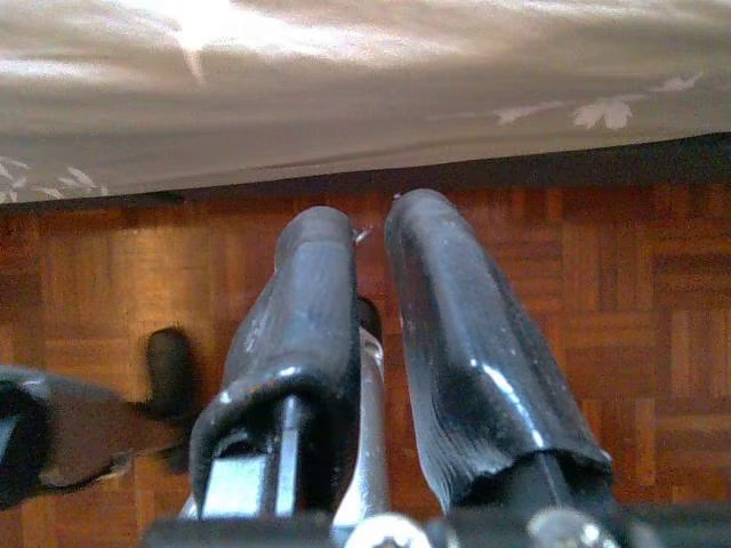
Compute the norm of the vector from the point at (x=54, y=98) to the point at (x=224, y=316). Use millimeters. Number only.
445
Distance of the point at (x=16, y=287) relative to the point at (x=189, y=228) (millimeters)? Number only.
305
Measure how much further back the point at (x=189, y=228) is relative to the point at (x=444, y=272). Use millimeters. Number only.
626
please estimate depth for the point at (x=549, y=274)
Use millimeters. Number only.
690
